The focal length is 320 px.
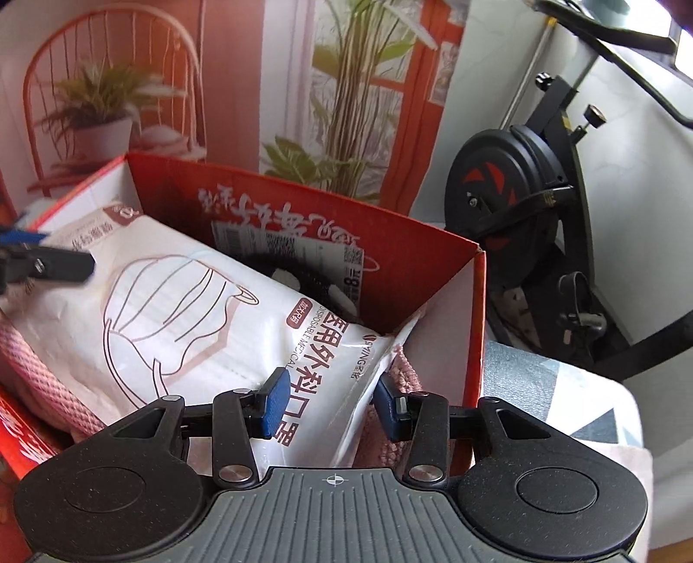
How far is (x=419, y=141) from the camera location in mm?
634

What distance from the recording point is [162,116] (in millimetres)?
485

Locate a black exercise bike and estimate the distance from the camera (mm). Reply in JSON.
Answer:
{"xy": [511, 208], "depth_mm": 703}

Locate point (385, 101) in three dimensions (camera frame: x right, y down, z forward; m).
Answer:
(0.107, -0.401, 0.548)

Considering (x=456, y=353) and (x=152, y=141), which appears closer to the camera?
(x=456, y=353)

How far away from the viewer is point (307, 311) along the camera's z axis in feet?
0.562

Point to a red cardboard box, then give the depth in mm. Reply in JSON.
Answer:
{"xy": [329, 225], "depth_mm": 212}

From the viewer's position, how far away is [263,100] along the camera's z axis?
51.6 cm

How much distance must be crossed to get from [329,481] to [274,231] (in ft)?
0.653

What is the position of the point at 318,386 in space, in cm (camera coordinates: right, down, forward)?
(-0.6, 3.8, 14.3)

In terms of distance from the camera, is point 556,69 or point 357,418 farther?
point 556,69

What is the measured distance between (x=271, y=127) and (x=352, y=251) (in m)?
0.482

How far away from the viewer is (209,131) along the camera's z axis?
1.782 feet

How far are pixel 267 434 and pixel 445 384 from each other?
88mm

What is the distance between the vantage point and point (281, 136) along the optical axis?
58.1 centimetres

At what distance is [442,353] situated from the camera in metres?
0.165

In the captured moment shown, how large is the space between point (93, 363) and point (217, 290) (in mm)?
84

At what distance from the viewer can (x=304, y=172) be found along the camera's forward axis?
25.81 inches

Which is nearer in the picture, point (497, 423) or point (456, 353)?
point (497, 423)
